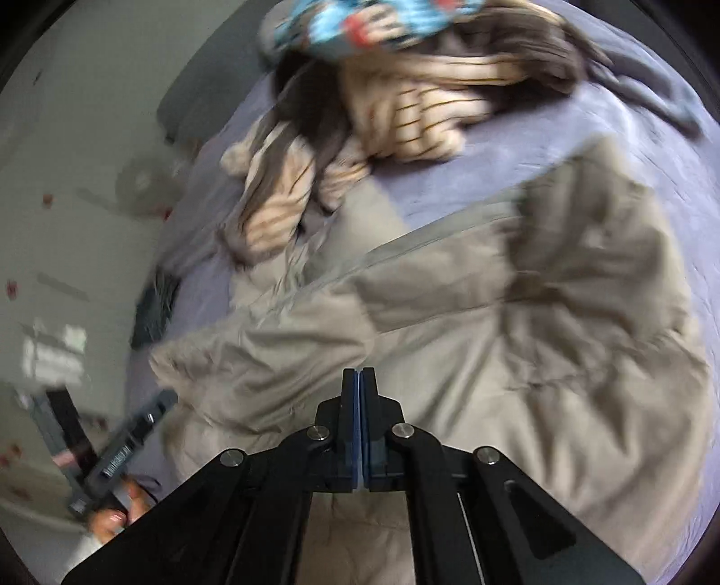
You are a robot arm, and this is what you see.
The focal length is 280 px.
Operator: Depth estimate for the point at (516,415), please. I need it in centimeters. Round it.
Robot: I'd say 12 cm.
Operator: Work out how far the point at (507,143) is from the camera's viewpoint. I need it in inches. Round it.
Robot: The point at (507,143) sits about 8 in away.
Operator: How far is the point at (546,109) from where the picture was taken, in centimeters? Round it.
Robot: It's 17 cm away.
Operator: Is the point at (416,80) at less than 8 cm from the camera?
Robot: nope
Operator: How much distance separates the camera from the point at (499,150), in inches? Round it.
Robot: I'd say 8 in.
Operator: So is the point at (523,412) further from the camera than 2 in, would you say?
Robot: yep
